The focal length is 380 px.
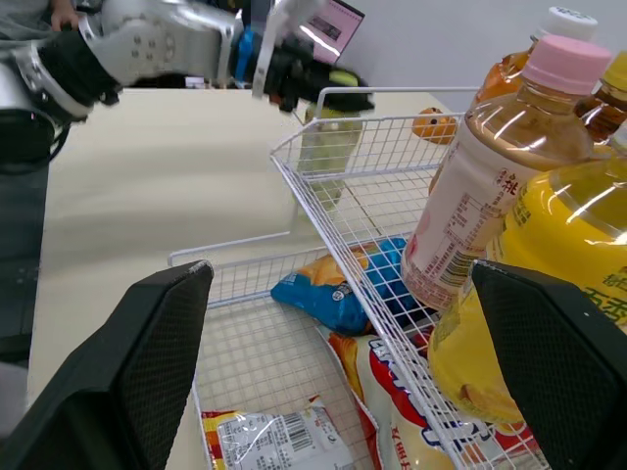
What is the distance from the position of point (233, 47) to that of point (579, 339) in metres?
0.342

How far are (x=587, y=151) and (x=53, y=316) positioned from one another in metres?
0.401

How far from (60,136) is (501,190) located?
37.8 centimetres

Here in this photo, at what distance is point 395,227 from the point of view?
0.493 metres

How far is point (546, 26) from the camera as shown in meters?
0.228

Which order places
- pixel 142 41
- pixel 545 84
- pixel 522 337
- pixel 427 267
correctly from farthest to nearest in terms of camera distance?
pixel 142 41 > pixel 427 267 > pixel 545 84 > pixel 522 337

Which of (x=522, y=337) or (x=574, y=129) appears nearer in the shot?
(x=522, y=337)

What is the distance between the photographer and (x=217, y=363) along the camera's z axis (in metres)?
0.324

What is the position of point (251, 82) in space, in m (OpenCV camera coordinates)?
(-0.060, -0.140, 0.348)

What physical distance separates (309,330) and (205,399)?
11.0 centimetres

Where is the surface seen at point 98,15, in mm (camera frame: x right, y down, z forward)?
(-179, -181, 310)

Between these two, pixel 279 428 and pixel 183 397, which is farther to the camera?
pixel 279 428

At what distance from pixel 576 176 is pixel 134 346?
0.489 feet

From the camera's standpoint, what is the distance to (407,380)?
6.93 inches

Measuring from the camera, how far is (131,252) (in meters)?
0.392

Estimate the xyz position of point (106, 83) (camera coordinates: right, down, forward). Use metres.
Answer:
(-0.181, -0.131, 0.325)

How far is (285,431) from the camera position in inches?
10.09

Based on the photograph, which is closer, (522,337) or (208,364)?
(522,337)

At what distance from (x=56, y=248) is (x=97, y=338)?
38.7 cm

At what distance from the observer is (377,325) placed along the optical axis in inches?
7.53

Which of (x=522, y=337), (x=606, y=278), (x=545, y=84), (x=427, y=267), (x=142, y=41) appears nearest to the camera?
(x=522, y=337)

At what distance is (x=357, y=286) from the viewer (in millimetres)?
210

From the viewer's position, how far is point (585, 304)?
7.1 centimetres
